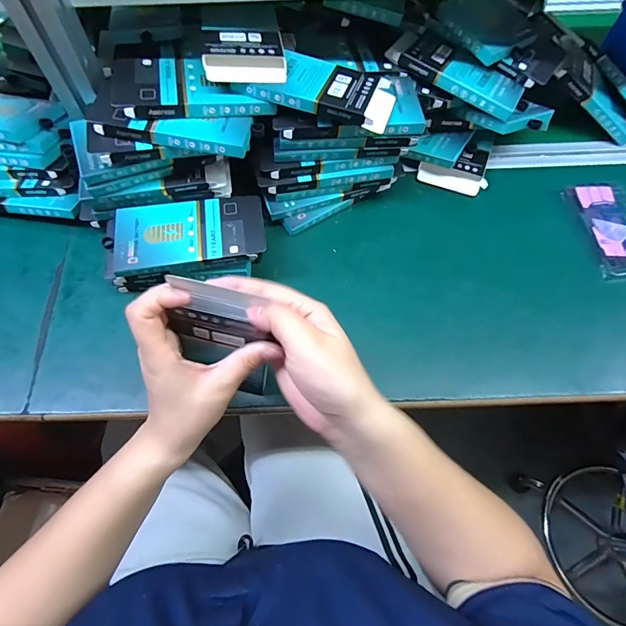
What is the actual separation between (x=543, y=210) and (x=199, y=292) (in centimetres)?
41.9

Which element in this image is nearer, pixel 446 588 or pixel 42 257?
pixel 446 588

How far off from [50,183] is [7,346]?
18.8 cm

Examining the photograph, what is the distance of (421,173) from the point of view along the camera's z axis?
48.9 centimetres

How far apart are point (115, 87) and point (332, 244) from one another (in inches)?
10.57

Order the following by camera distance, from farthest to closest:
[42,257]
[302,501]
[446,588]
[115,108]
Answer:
1. [302,501]
2. [42,257]
3. [115,108]
4. [446,588]

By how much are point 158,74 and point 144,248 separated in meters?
0.169

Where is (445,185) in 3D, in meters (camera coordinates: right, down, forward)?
(0.162, -0.160, 0.486)

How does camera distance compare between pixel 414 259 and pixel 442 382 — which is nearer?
pixel 442 382

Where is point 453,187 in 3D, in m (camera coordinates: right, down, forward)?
(0.172, -0.157, 0.484)

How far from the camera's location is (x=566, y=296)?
1.406 ft

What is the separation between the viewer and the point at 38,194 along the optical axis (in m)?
0.421

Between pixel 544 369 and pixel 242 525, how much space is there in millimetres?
446

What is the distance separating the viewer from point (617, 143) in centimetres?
52.3

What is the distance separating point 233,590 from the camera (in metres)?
0.276

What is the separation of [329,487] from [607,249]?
41.6 cm

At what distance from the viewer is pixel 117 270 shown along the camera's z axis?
14.29 inches

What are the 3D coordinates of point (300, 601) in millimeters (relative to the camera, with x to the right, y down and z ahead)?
(-9, 180, 244)

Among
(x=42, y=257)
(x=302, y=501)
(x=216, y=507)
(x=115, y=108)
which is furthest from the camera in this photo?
(x=216, y=507)

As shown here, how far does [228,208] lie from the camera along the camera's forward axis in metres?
0.397

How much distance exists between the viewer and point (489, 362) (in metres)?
0.400

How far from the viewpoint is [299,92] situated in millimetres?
356

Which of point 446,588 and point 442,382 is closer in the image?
point 446,588
